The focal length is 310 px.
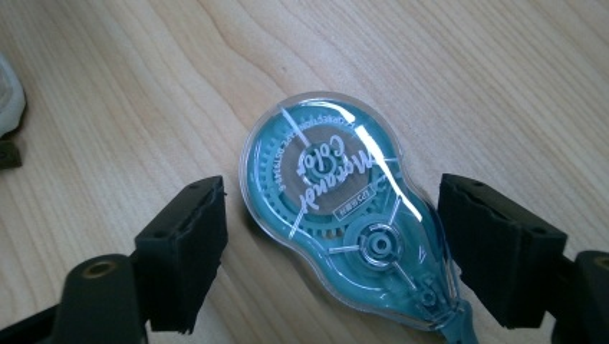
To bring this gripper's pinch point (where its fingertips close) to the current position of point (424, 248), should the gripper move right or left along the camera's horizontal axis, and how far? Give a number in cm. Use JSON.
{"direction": "right", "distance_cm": 2.7}

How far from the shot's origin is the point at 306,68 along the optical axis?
119 mm

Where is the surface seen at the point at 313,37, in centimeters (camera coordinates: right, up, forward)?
(0.4, 5.2, 12.1)

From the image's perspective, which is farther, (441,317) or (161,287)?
(441,317)

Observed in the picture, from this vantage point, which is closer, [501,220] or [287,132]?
[501,220]

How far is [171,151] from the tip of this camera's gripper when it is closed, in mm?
58

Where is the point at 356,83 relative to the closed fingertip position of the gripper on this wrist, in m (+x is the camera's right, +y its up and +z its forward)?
(0.011, 0.040, 0.005)

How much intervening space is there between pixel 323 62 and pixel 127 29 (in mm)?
79

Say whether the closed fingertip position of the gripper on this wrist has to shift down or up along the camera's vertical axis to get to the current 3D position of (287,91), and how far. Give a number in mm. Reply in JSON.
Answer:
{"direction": "up", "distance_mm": 37}

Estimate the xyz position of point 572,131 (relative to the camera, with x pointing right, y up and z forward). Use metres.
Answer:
(0.097, 0.015, 0.112)

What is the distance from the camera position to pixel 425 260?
9.2cm

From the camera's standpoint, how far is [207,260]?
7.7 cm

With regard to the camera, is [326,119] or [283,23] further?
[283,23]

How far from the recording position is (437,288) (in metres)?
0.09

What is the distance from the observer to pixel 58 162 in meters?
0.11

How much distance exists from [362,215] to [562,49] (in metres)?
0.10

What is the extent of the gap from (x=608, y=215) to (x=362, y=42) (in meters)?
0.10

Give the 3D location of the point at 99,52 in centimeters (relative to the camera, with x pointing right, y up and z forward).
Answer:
(-8.0, 4.7, 12.1)

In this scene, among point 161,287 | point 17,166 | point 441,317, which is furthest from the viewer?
point 17,166

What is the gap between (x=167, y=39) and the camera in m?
0.12

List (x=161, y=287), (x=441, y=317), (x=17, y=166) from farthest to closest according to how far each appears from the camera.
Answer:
(x=17, y=166) > (x=441, y=317) > (x=161, y=287)

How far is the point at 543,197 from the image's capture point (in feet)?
0.35

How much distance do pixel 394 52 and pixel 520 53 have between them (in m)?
0.05

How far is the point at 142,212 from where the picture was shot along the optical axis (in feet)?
0.35

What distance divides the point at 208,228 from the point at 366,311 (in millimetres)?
53

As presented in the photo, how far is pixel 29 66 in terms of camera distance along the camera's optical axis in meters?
0.12

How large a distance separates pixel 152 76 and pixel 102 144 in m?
0.03
